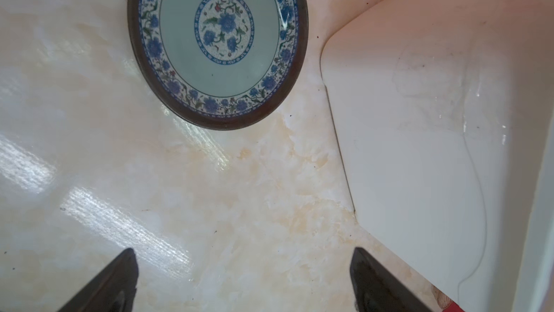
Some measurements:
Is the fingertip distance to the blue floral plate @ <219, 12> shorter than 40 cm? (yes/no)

Yes.

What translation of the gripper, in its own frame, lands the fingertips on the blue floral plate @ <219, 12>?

Left: 1.7 cm, up: 7.6 cm, forward: 15.0 cm.

